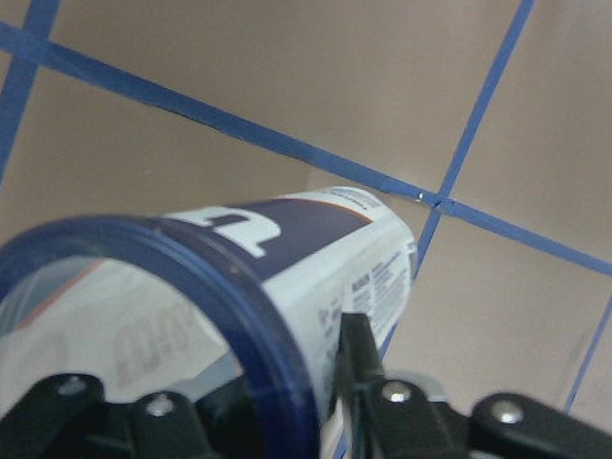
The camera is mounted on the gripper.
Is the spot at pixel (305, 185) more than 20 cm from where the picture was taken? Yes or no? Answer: Yes
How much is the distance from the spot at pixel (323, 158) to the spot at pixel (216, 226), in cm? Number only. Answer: 17.3
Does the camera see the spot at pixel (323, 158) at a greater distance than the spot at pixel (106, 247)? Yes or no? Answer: Yes
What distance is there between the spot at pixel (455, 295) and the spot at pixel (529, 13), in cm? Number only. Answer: 18.5
